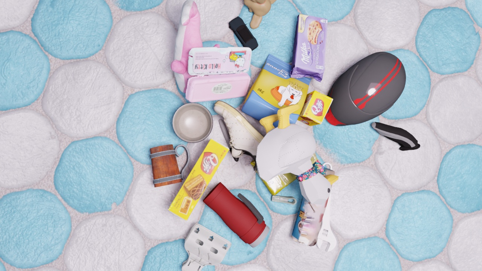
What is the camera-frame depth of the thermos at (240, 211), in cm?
100.0
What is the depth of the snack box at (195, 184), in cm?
98.5
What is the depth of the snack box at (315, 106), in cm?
102.6
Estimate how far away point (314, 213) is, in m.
0.976
